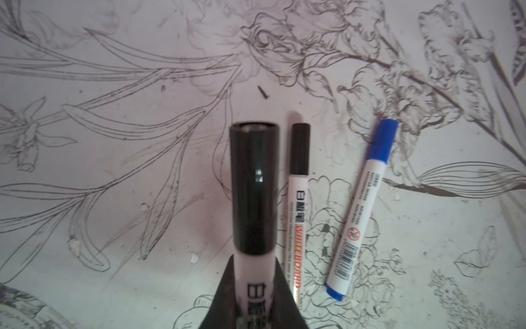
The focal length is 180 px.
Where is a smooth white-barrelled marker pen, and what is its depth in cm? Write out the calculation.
Pixel: (338, 280)
Opposite edges: (333, 297), (389, 119)
Apparent size = sqrt((389 - 333)^2 + (297 - 119)^2) = 187 px
Actual size: about 13.6 cm
Depth = focal length * actual size / apparent size = 180 * 13.6 / 187 = 13.1 cm
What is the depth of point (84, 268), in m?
0.107
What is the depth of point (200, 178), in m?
0.124
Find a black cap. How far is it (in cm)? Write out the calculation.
Pixel: (300, 135)
Opposite edges: (298, 174), (300, 123)
Apparent size = sqrt((300 - 298)^2 + (174 - 123)^2) = 51 px
Actual size: about 3.4 cm
Depth = focal length * actual size / apparent size = 180 * 3.4 / 51 = 12.0 cm
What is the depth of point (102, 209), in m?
0.110
